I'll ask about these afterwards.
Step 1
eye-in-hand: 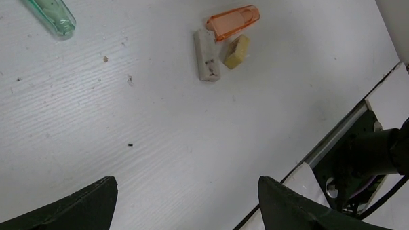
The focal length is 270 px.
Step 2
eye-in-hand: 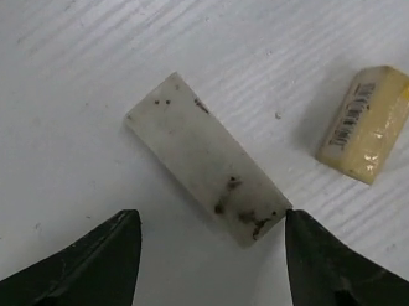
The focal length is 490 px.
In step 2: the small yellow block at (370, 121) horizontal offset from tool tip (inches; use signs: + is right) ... +2
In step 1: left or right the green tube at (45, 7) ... left
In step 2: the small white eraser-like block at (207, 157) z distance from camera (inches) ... 6
